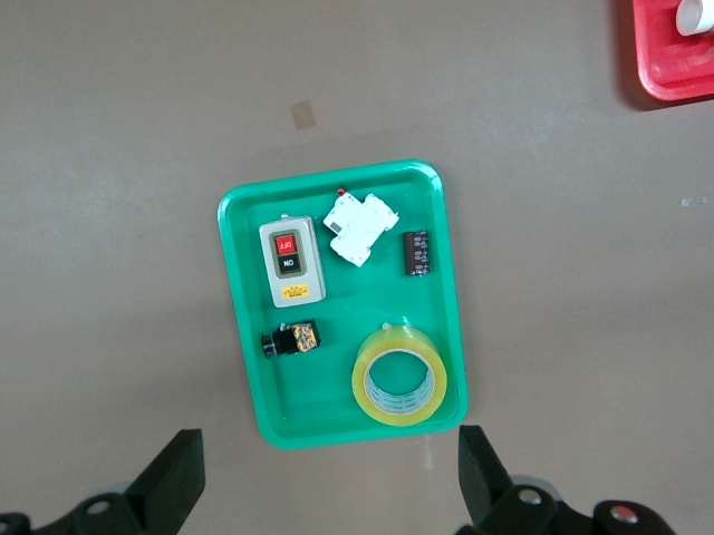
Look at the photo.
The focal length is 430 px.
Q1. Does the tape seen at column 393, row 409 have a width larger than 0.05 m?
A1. yes

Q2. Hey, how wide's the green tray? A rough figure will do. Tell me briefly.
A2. Around 0.26 m across.

